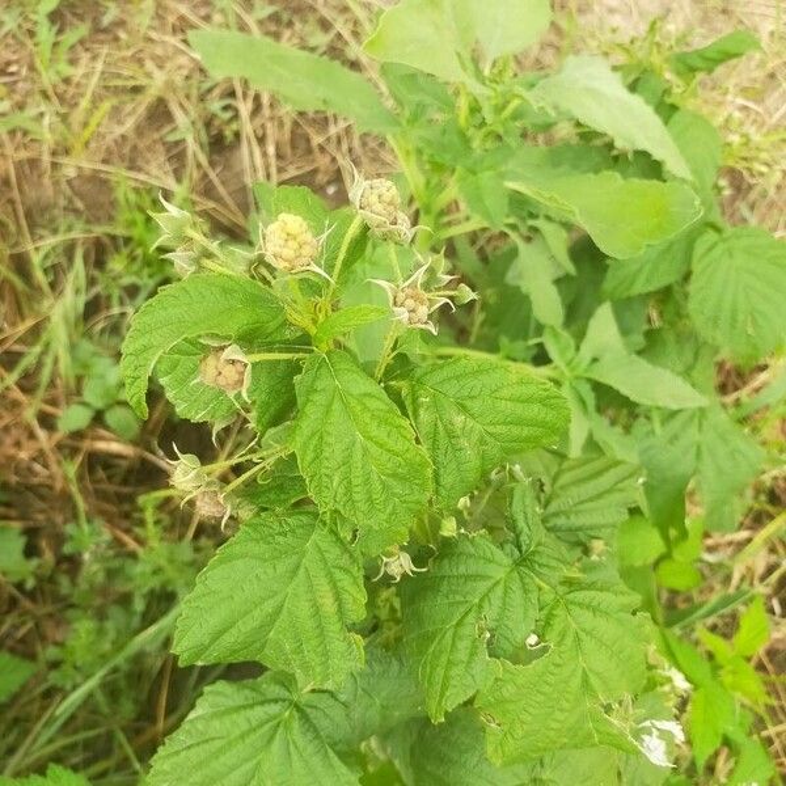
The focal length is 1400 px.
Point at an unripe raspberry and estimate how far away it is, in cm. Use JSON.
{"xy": [381, 208], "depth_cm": 33.8}
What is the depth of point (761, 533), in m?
0.640
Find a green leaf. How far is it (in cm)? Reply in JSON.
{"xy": [291, 75], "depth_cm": 49.3}
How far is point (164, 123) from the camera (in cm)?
65.7
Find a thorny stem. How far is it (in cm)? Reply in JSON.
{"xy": [342, 256], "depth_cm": 34.1}
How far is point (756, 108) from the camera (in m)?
0.670
